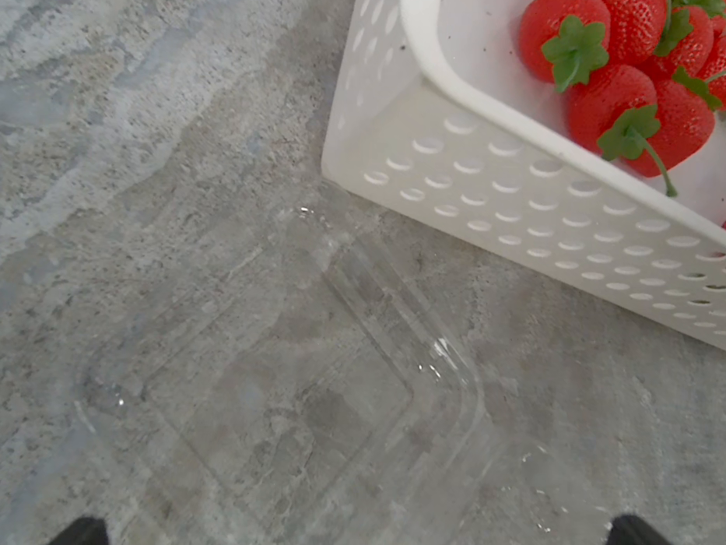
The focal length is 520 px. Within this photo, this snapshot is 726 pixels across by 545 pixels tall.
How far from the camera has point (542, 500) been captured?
212mm

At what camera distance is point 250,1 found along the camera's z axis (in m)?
0.19

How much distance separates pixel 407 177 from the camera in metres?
0.17

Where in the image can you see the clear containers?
[295,435]

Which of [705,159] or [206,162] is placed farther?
[705,159]

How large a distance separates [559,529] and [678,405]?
0.09 m

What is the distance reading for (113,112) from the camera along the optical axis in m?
0.16

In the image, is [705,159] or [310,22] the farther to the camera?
[705,159]

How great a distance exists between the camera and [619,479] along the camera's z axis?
0.762ft

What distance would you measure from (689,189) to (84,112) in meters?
0.30

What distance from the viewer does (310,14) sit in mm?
198

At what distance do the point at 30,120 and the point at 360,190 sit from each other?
0.342ft

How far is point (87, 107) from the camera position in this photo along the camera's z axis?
15.7 cm

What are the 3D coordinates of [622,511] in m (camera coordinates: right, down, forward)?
(0.111, 0.095, 0.230)

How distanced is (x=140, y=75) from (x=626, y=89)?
20.0cm

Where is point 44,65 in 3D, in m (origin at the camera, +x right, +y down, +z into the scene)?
(-0.096, -0.059, 0.153)

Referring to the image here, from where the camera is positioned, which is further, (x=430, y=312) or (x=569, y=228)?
(x=430, y=312)

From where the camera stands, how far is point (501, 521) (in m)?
0.20
